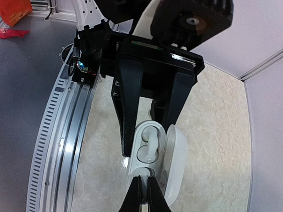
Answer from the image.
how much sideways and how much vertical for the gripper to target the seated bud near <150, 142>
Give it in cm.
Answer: 0.5 cm to the right and 2.0 cm up
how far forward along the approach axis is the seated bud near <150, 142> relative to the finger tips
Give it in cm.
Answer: around 2.1 cm
